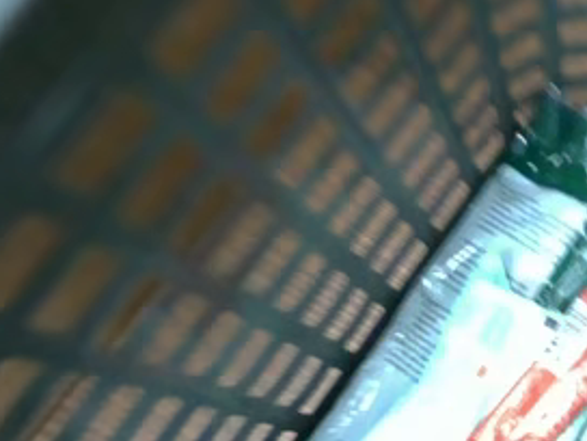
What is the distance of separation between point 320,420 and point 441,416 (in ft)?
0.233

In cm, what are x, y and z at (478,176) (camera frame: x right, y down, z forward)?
(9.0, -2.2, 33.5)

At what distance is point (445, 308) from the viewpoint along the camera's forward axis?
32.1 cm

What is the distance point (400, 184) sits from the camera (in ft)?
0.959

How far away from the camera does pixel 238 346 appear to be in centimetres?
26.8

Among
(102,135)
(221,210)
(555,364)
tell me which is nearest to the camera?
(102,135)

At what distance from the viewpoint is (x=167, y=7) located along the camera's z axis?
0.177m

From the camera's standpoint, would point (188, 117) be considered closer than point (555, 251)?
Yes

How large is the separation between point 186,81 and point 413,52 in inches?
3.79

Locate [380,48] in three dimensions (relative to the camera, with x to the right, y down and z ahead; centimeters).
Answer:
(3.0, -5.7, 23.9)

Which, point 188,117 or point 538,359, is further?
point 538,359

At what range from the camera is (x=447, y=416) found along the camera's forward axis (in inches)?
11.32

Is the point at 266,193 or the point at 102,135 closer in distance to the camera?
the point at 102,135

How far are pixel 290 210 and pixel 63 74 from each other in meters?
0.099

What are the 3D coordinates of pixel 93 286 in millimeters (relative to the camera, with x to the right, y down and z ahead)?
(-53, 19, 204)

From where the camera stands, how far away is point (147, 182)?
0.652 feet

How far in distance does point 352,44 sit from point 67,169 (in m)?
0.097

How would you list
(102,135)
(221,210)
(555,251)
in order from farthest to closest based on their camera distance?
1. (555,251)
2. (221,210)
3. (102,135)

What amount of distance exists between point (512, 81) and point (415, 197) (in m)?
0.069

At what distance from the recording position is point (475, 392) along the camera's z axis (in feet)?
0.937

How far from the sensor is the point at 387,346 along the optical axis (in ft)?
1.068

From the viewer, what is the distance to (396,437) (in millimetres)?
297
